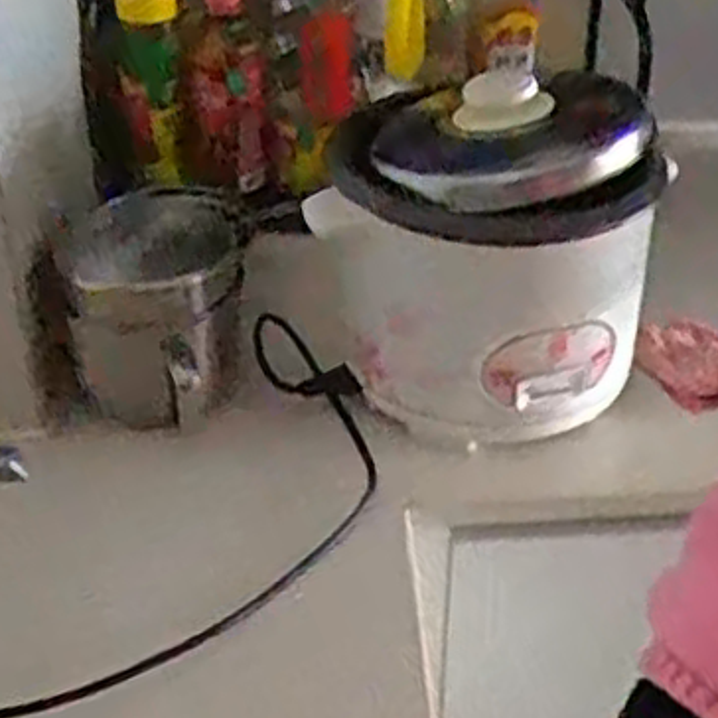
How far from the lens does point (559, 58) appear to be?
1242 mm

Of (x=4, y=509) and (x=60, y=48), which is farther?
(x=60, y=48)

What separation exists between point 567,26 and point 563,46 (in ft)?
0.074

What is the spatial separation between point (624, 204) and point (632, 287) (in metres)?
0.065

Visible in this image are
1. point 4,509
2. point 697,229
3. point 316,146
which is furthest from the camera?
point 316,146

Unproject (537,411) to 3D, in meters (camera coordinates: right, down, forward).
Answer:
(0.128, 0.037, 0.851)

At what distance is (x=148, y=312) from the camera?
0.844 meters

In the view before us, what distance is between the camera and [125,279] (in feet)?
2.777

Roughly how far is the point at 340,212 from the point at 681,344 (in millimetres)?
332

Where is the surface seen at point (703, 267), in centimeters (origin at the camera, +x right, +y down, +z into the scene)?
(30.2, -8.0, 102.9)

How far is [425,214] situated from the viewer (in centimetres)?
78.0

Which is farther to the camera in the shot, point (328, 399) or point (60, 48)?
point (60, 48)

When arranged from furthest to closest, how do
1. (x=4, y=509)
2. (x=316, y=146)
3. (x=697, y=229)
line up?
(x=316, y=146) → (x=697, y=229) → (x=4, y=509)

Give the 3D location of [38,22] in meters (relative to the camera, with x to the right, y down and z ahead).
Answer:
(-0.295, -0.310, 1.106)

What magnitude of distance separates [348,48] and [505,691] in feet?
1.928

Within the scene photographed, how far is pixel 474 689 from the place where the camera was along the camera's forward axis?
34.16 inches

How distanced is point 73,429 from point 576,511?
36.0 cm

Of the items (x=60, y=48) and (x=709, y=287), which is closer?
(x=709, y=287)

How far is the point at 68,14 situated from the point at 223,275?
1.414 feet

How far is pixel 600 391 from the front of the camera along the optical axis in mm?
866

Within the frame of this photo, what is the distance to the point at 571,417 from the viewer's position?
0.873 meters

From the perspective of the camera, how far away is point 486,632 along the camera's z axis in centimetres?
87.0

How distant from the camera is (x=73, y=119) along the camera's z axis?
1.269m
